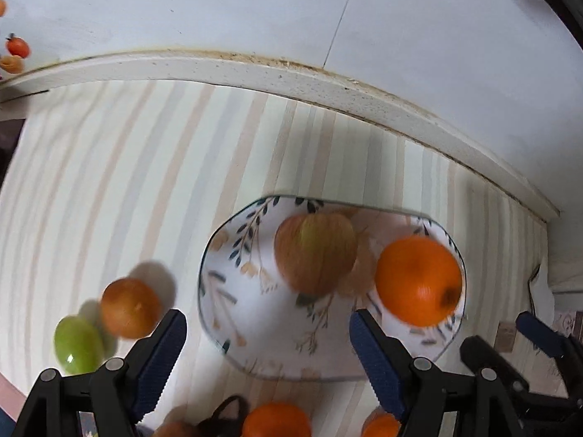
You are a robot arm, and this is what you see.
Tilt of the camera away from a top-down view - 16 degrees
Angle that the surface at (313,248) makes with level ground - 19 degrees
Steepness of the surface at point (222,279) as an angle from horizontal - 35 degrees
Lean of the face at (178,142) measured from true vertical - 90 degrees
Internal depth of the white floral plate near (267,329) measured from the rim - 21mm
